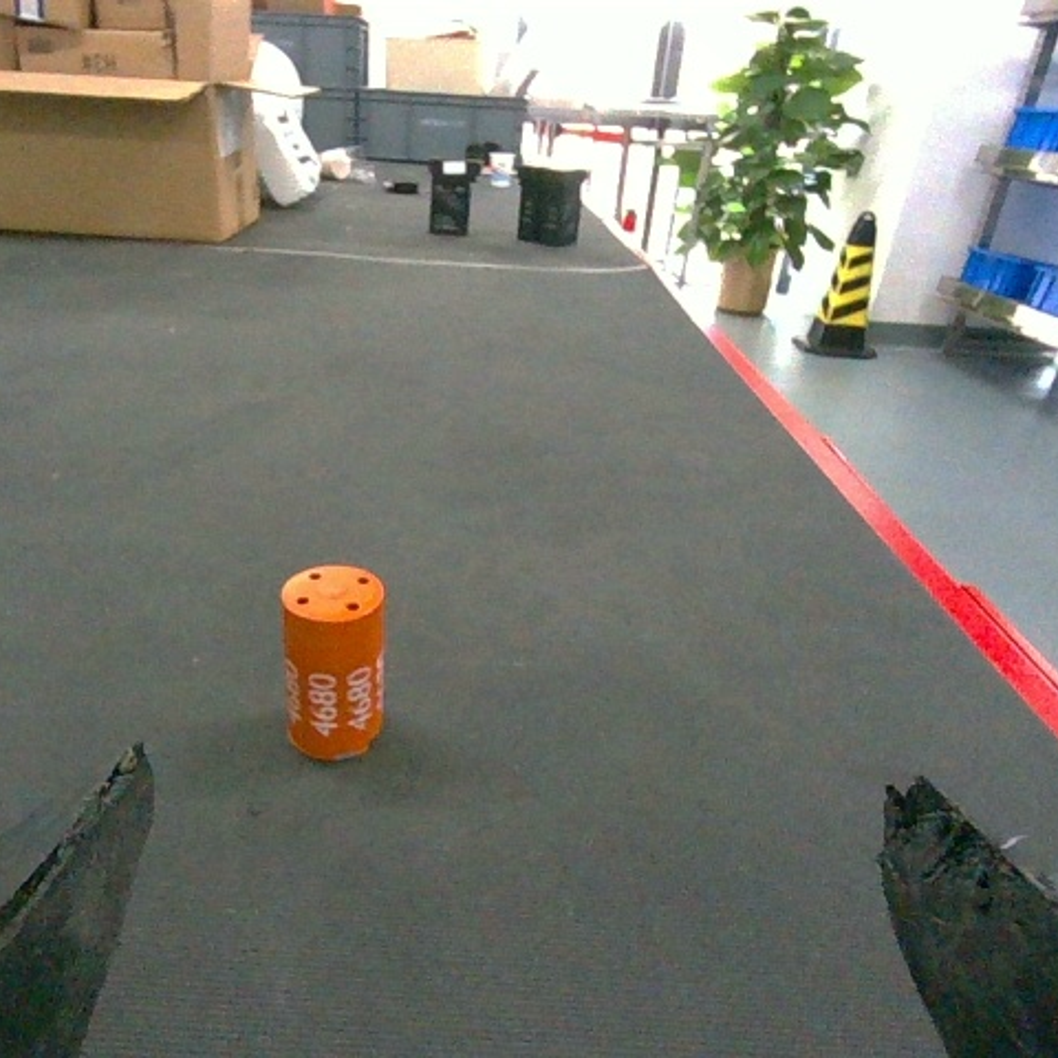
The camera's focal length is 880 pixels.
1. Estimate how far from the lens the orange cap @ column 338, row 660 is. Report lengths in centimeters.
36.8 centimeters
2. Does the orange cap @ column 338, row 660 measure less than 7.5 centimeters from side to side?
Yep
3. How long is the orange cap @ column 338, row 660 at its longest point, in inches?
3.4 inches
